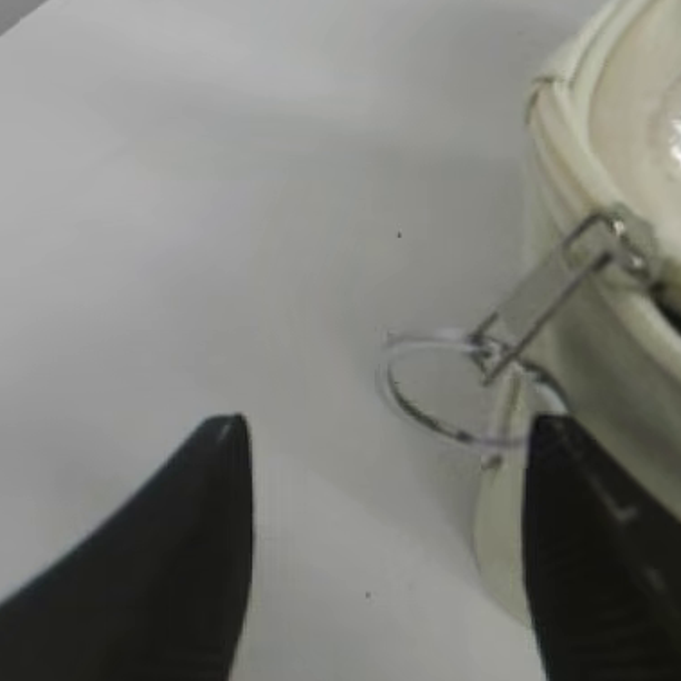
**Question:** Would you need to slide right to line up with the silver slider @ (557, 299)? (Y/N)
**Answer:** Y

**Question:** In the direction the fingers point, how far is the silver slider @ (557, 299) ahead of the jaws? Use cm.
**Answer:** 1.8 centimetres

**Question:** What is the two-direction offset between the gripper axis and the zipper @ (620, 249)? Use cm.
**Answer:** 3.0 centimetres to the right, then 3.4 centimetres up

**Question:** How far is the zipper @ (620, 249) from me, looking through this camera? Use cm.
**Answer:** 11.3 centimetres

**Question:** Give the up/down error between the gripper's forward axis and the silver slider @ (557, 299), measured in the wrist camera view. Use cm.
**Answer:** 2.1 centimetres up

